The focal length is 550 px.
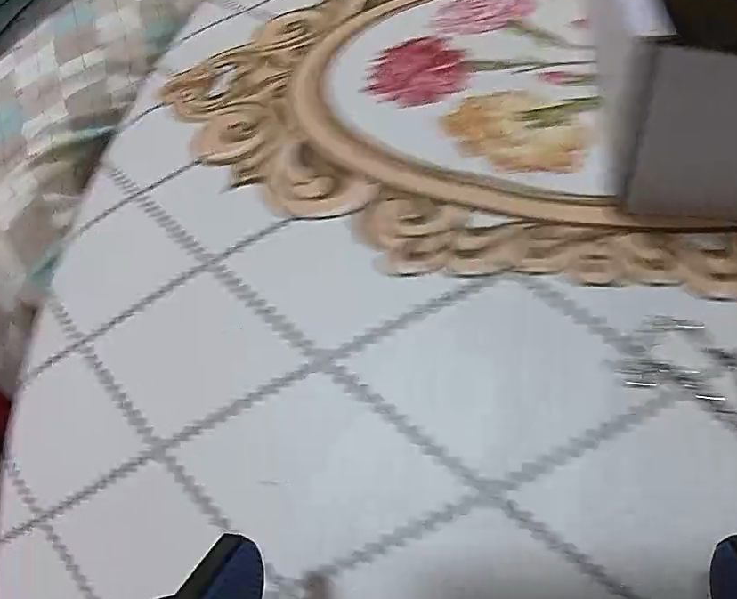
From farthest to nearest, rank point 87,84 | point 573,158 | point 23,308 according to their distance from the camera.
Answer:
point 87,84 → point 23,308 → point 573,158

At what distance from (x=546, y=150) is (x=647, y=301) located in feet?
0.223

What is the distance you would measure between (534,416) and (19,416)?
20.2cm

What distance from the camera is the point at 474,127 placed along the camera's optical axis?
196 millimetres

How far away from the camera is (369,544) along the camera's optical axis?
0.137 meters

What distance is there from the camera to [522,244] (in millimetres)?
168

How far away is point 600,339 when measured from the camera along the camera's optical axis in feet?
0.484

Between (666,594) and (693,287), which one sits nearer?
(666,594)

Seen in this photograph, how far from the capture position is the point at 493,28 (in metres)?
0.226

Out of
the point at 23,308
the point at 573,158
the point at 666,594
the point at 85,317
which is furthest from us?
the point at 23,308

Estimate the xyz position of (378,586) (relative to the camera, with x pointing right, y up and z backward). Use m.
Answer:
(0.000, -0.076, -0.132)

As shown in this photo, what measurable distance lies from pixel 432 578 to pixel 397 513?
2.0 cm

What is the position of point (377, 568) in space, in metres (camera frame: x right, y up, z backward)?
(0.000, -0.071, -0.134)

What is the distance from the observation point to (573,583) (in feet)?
0.390

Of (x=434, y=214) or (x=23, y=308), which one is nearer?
(x=434, y=214)

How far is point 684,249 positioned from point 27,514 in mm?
256

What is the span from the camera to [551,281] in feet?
0.524

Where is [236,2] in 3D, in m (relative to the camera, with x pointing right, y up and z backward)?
(-0.089, 0.182, -0.294)

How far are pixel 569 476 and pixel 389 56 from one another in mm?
190

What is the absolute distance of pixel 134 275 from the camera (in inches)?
8.06

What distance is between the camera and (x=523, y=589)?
0.122 m

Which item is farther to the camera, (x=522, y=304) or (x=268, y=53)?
(x=268, y=53)
